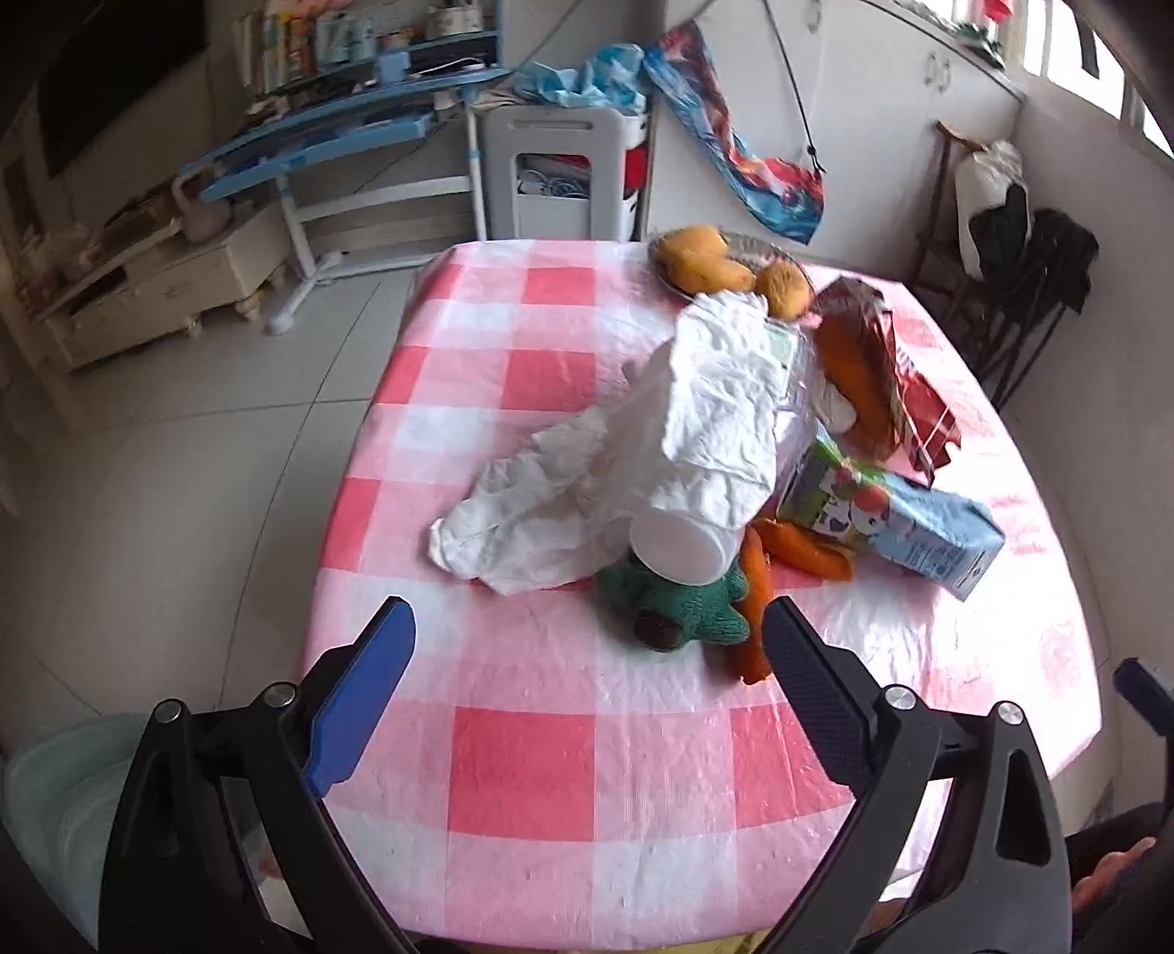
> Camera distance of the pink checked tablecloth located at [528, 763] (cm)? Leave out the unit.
14.9
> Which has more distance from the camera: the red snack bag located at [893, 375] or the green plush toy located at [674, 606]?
red snack bag
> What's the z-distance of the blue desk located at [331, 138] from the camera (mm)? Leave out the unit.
587
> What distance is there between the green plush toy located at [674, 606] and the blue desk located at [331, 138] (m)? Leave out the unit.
0.977
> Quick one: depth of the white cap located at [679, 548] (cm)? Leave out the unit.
15.4
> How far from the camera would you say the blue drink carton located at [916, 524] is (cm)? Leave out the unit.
16.2
